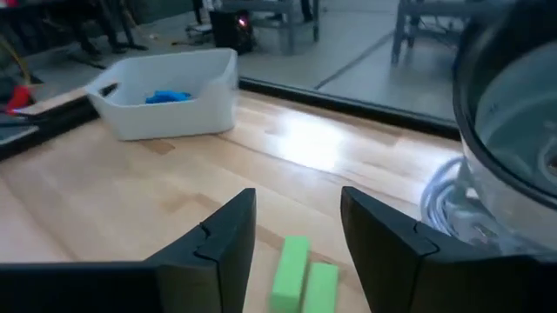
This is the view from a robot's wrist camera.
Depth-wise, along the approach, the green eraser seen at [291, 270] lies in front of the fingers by 7 centimetres.
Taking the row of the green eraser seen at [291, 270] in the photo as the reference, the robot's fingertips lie above it.
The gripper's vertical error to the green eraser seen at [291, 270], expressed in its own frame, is 10 centimetres down.
